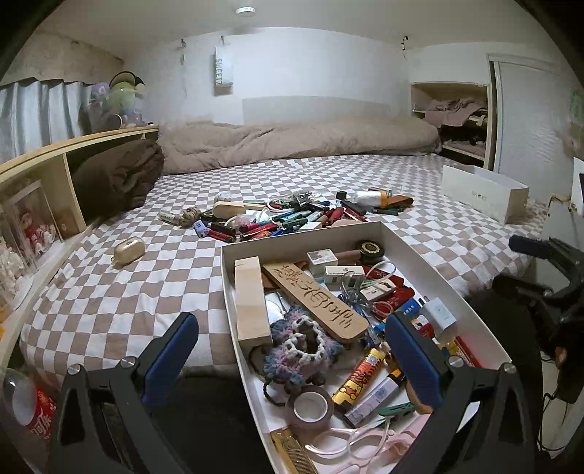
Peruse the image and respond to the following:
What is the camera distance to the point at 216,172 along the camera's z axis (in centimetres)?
95.2

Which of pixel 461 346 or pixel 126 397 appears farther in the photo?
pixel 461 346

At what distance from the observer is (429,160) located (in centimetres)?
107.6

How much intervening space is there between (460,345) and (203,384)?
0.259 meters

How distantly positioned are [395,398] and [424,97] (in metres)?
1.866

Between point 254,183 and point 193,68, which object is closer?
point 254,183

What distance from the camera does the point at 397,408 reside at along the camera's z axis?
136mm

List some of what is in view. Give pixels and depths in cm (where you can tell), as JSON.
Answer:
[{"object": "wall hanger", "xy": [223, 71]}, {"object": "carved wooden plaque", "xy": [316, 297], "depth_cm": 24.1}]

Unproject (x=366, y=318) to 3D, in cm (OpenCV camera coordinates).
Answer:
(8.3, 7.5, 22.5)

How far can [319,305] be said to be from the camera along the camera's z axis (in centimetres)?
23.0

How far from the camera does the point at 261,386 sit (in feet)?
0.572

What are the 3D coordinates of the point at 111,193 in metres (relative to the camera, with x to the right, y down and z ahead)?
(-0.560, -0.177, 0.529)

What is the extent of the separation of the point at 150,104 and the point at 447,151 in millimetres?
2018

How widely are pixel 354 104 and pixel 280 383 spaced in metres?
1.575

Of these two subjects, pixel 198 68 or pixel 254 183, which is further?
pixel 198 68

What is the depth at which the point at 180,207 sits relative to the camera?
584 mm

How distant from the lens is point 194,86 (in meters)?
1.081

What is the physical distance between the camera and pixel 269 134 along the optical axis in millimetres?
1117
